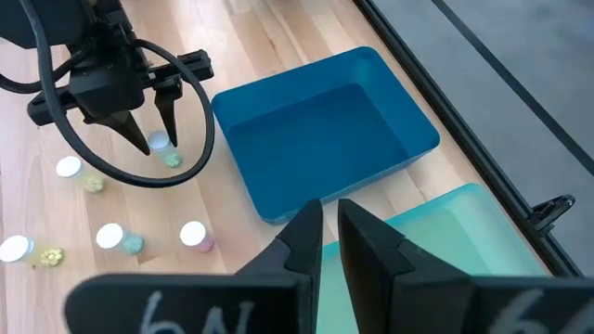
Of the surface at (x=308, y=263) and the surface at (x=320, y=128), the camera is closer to the surface at (x=308, y=263).
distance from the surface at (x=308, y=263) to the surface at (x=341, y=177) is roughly 363 millimeters
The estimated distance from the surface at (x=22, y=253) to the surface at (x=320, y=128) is 377 millimeters.
